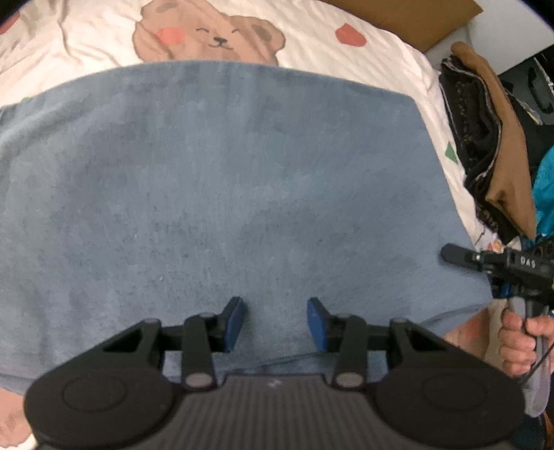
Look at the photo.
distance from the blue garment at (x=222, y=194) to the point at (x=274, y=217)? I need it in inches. About 1.6 in.
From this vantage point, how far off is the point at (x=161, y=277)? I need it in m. About 0.149 m.
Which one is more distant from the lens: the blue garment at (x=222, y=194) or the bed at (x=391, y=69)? The bed.
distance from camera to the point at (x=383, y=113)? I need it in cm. About 24.5 cm.
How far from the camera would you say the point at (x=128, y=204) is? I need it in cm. About 14.6 cm.
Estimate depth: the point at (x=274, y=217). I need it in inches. About 7.3 in.
